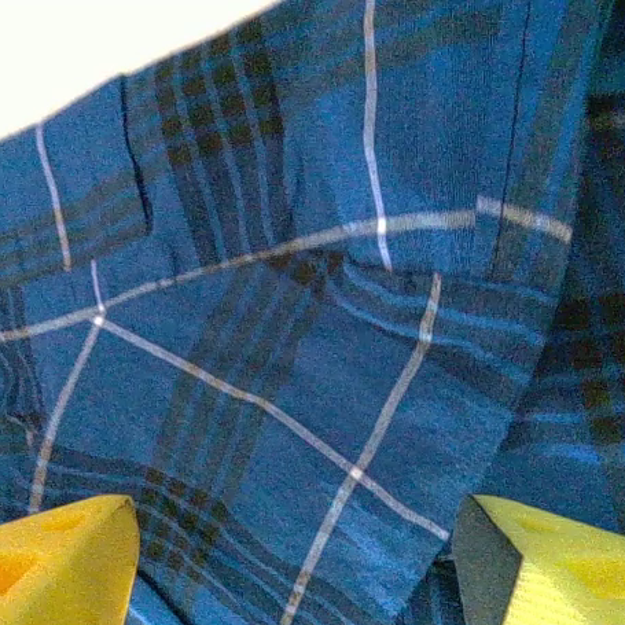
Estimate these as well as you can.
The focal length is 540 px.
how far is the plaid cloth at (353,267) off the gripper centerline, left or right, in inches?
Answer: Right 0.6 in.
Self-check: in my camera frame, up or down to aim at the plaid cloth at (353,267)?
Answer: Up.
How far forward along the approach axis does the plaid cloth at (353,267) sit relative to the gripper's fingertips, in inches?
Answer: 3.3 in.
